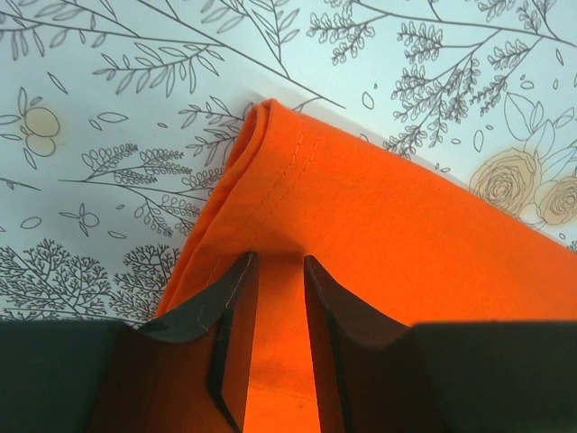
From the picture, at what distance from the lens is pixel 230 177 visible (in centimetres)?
12.8

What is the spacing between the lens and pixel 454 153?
0.152m

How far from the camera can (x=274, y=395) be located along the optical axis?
182mm

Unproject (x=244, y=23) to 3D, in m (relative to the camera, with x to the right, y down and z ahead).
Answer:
(-0.012, -0.065, 0.115)

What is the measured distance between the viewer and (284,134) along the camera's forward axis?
4.93 inches

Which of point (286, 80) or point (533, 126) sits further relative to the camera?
point (533, 126)

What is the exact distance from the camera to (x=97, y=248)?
136 mm

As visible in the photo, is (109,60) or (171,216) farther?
(171,216)

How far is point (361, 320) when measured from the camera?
0.079 m

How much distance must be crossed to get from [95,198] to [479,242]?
17.1cm

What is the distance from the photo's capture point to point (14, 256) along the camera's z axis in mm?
131

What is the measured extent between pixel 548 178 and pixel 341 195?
4.29 inches

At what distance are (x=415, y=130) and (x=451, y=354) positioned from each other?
12.8 centimetres

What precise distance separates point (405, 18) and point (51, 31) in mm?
116

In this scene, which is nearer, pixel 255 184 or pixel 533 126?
pixel 255 184

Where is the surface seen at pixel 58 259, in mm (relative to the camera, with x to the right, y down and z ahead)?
(-86, 15, 135)

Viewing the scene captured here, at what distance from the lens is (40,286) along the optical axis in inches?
5.42

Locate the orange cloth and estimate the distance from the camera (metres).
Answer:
[379, 216], 0.152 metres
